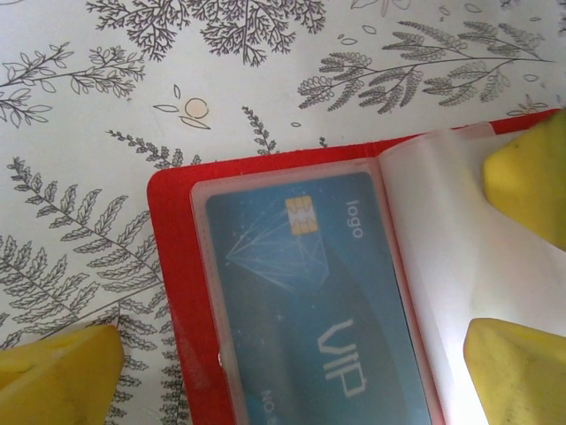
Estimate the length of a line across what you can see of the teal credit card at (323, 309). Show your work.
Real size: about 5.2 cm
Edge pixels: (230, 329), (399, 294)
Size in pixels = sqrt((399 - 230)^2 + (329 - 294)^2) = 173 px
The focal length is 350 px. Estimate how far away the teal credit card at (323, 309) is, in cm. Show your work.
Distance from the camera = focal length * real size / size in pixels = 350 * 5.2 / 173 = 10.5 cm
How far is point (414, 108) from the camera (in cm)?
12.8
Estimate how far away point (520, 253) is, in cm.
11.1
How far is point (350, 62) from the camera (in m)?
0.126
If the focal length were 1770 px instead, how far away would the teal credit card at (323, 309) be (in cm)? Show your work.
Distance from the camera = focal length * real size / size in pixels = 1770 * 5.2 / 173 = 53.2 cm
